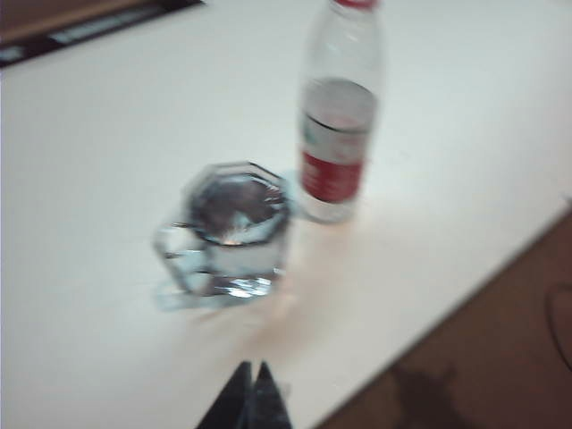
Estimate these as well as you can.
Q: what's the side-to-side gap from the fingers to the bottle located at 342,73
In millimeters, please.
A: Right 43 mm
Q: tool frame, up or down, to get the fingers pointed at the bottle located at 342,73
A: Up
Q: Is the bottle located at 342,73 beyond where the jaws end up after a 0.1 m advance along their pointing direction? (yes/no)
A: Yes
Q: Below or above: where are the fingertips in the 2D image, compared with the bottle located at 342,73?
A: Below
